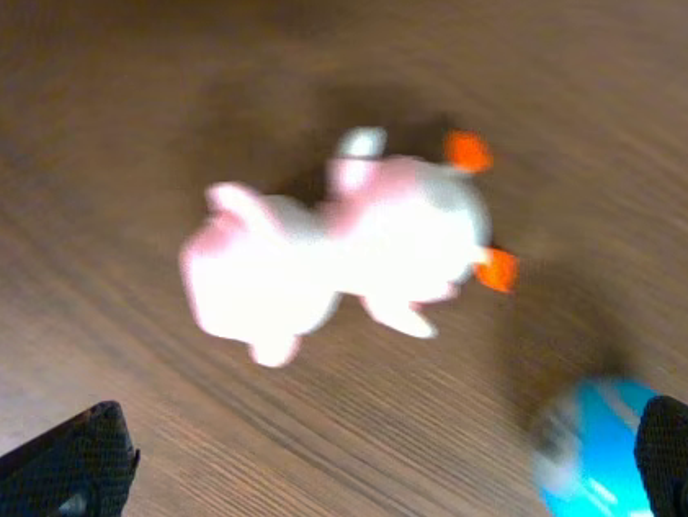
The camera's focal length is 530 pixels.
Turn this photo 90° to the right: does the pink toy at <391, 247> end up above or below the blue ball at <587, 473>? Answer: Above
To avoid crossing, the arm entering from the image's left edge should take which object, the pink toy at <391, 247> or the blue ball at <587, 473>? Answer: The pink toy
